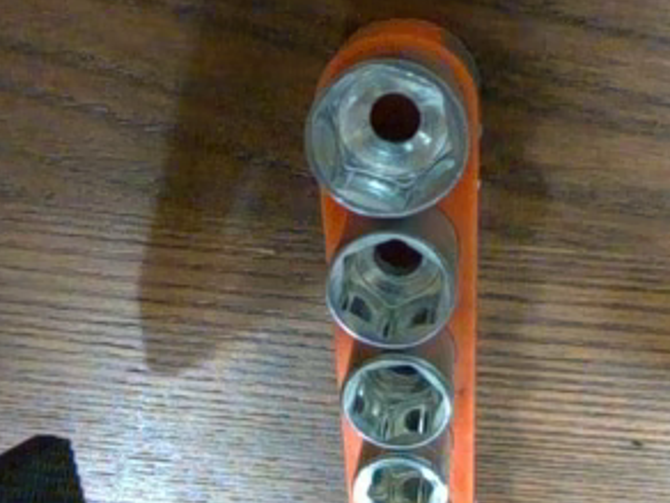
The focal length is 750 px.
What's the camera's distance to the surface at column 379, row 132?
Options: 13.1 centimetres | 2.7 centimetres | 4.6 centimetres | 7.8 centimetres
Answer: 7.8 centimetres
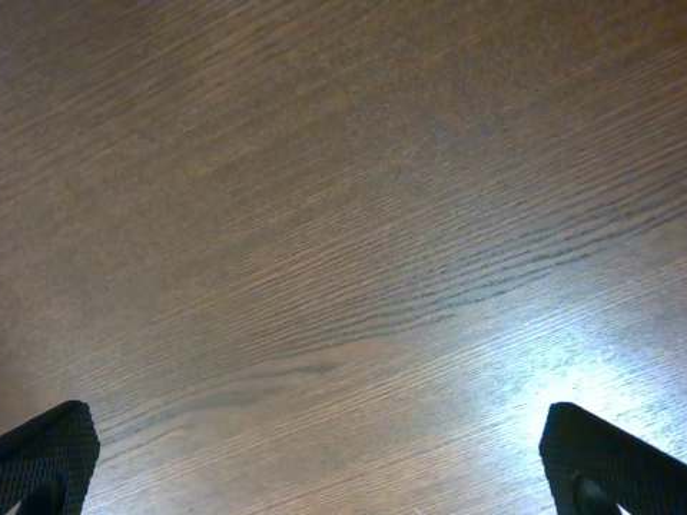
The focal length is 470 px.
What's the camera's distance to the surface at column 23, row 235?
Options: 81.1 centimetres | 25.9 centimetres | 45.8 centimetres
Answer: 25.9 centimetres
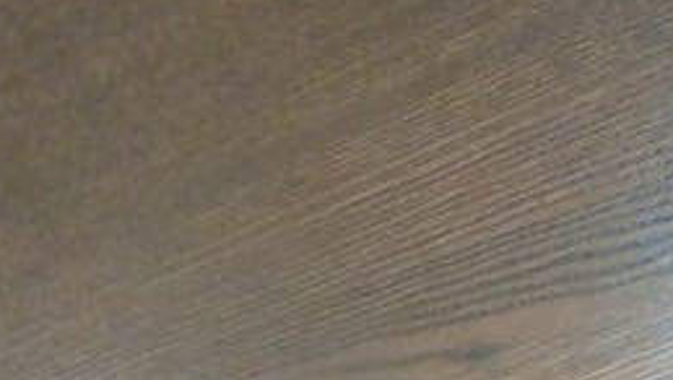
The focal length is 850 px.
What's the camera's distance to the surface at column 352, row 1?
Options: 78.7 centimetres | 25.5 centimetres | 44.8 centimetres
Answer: 25.5 centimetres
